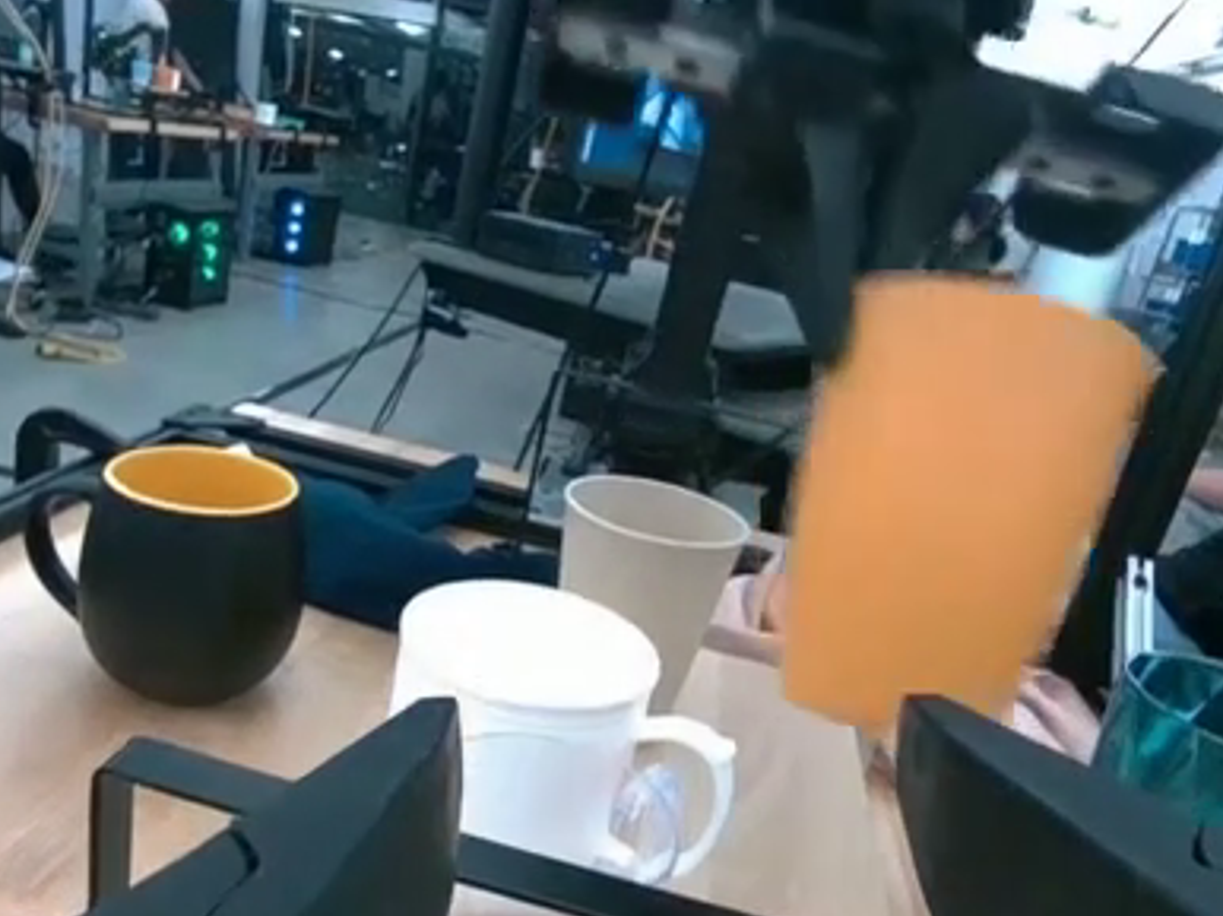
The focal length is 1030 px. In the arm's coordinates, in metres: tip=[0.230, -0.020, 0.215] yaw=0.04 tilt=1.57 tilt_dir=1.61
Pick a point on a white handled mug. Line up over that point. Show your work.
White handled mug: at (556, 727)
Where the gripper would land: below the picture
Offset right in the picture ~ 0.001 m
Offset up in the picture ~ 0.178 m
Picture right, in the arm's axes = (cos(yaw), sin(yaw)) = (cos(0.04), sin(0.04)) = (0.999, 0.040)
Picture up, in the arm's axes = (-sin(yaw), cos(yaw)) = (-0.040, 0.999)
Move = offset right * picture right + offset up * picture up = 0.001 * (0.999, 0.040) + 0.178 * (-0.040, 0.999) = (-0.006, 0.178) m
Target = tip + move = (0.230, -0.020) + (-0.006, 0.178) = (0.224, 0.158) m
Distance to move = sqrt((-0.006)**2 + 0.178**2) = 0.178 m
Lined up to begin with (within 0.02 m)? 0.178 >= 0.02, so no
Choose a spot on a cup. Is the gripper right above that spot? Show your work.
Cup: at (948, 502)
Where the gripper would land: below the picture
Offset right in the picture ~ 0.072 m
Offset up in the picture ~ 0.130 m
Picture right, in the arm's axes = (cos(yaw), sin(yaw)) = (cos(0.04), sin(0.04)) = (0.999, 0.040)
Picture up, in the arm's axes = (-sin(yaw), cos(yaw)) = (-0.040, 0.999)
Move = offset right * picture right + offset up * picture up = 0.072 * (0.999, 0.040) + 0.130 * (-0.040, 0.999) = (0.067, 0.133) m
Target = tip + move = (0.230, -0.020) + (0.067, 0.133) = (0.297, 0.113) m
Distance to move = sqrt(0.067**2 + 0.133**2) = 0.149 m
Lined up (within 0.02 m)? 0.149 >= 0.02, so no
